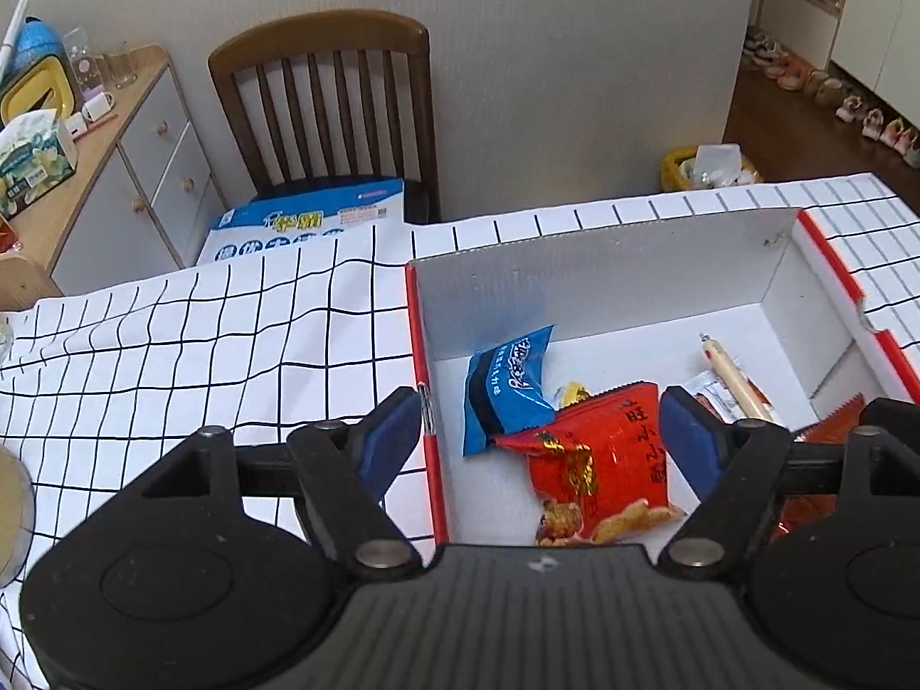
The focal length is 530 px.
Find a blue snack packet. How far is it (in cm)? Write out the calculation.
Position in the image: (504, 400)
Endpoints: (465, 391), (541, 390)
Span in the image = sqrt((541 - 465)^2 + (391 - 390)^2) = 76 px
Real span ≈ 4.8 cm
Distance = focal length * real span / span in the image = 530 * 4.8 / 76 = 33.5 cm
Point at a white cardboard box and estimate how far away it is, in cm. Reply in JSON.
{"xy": [627, 297], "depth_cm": 37.5}
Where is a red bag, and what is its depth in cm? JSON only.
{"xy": [600, 458], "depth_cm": 26.6}
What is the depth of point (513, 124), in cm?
116.0
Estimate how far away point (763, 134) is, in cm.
201.5
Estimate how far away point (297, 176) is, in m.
1.06
